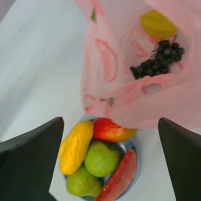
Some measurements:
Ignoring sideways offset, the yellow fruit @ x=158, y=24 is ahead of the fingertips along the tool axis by 31.5 cm.
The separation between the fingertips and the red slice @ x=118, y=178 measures 24.4 cm.
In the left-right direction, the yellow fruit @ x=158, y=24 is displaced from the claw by 12.5 cm right.
